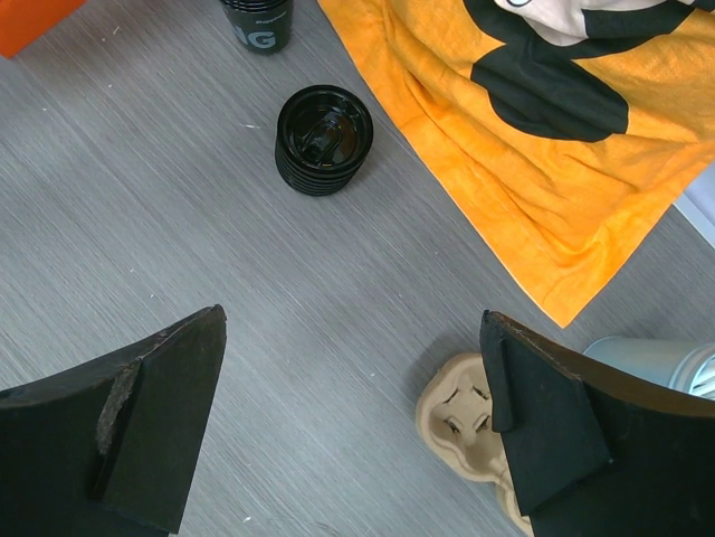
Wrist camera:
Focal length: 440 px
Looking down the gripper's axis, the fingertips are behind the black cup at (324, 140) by 28.2 cm.
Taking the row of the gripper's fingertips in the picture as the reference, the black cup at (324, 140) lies above it.
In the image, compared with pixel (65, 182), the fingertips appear lower.
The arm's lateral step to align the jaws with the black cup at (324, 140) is 3.2 cm to the left.
